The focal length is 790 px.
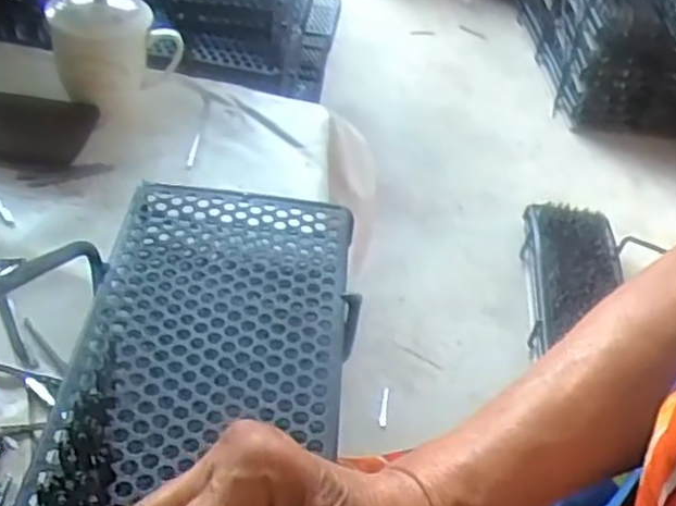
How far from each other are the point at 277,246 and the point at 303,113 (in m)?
0.28

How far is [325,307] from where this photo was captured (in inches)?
18.80

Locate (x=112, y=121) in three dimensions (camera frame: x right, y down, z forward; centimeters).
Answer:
(-20.1, -11.7, 70.1)

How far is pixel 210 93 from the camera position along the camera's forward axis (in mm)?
781

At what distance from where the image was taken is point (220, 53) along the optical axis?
2.860 ft

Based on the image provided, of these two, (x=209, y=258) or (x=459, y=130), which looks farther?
(x=459, y=130)

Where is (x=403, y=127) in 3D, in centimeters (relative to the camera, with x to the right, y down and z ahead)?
(15.2, -28.8, 183.4)

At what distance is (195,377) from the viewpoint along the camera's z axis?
429 mm

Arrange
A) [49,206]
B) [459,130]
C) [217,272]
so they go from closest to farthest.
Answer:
[217,272]
[49,206]
[459,130]

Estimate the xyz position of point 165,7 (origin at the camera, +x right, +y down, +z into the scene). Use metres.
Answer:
(-0.180, -0.257, 0.825)

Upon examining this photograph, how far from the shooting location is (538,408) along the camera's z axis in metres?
0.32

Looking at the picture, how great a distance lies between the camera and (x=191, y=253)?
50.0cm

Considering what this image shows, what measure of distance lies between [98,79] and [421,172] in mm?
1112

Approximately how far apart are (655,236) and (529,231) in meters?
0.33

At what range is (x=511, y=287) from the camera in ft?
4.73

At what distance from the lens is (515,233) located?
1598 millimetres

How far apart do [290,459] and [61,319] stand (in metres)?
0.31

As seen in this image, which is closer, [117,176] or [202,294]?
[202,294]

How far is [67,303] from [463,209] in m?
1.20

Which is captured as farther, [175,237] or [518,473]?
[175,237]

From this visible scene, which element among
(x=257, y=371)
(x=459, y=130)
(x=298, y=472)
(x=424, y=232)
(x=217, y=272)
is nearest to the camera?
(x=298, y=472)

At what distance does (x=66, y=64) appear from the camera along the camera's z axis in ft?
2.19

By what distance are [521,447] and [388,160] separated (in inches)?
56.24
